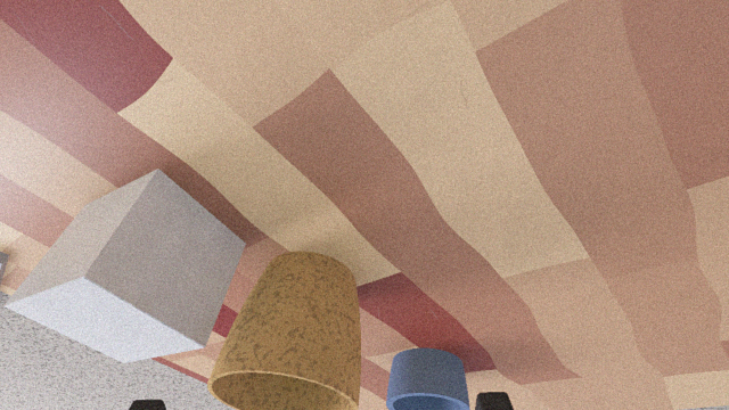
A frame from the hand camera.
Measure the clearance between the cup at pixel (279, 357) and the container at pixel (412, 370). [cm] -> 5.2
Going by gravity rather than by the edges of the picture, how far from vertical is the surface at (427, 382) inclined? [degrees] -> 3
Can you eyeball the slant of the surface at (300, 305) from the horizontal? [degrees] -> 82
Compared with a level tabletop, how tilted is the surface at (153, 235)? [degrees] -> 90
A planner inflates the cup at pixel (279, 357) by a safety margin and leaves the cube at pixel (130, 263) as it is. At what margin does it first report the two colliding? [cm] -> 0.7
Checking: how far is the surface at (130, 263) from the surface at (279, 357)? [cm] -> 5.4
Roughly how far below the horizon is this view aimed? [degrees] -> 43
